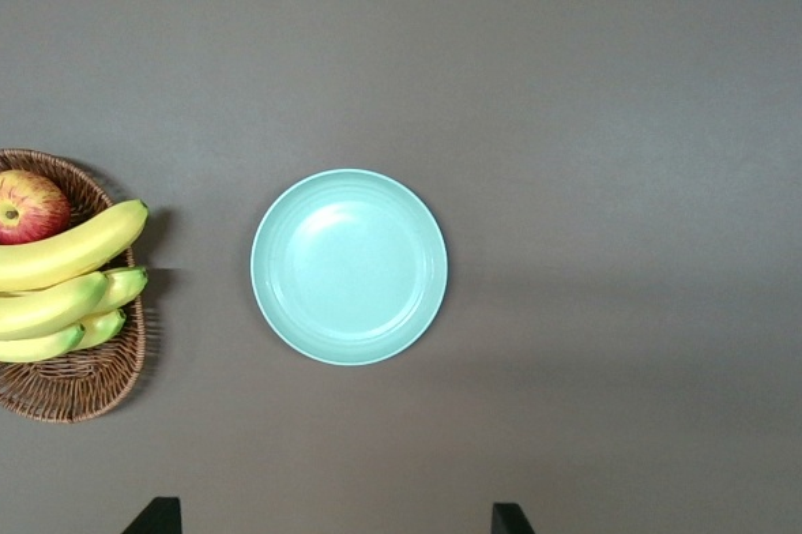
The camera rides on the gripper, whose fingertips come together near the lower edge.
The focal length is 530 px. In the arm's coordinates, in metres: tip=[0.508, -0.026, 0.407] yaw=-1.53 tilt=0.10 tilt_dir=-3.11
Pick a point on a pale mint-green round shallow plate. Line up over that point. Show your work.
Pale mint-green round shallow plate: pixel (349, 258)
Going straight down, the gripper lands at: (361, 319)
Gap right in the picture ~ -0.011 m
Gap up in the picture ~ 0.065 m
Picture right, in the arm's axes = (cos(yaw), sin(yaw)) = (cos(-1.53), sin(-1.53)) = (0.041, -0.999)
Picture up, in the arm's axes = (-sin(yaw), cos(yaw)) = (0.999, 0.041)
Move = gap right * picture right + gap up * picture up = -0.011 * (0.041, -0.999) + 0.065 * (0.999, 0.041) = (0.064, 0.014) m
Goal = tip + move = (0.508, -0.026) + (0.064, 0.014) = (0.572, -0.012) m
Length of the move = sqrt(0.064**2 + 0.014**2) = 0.066 m
Already lined up (within 0.02 m)? 0.066 >= 0.02, so no
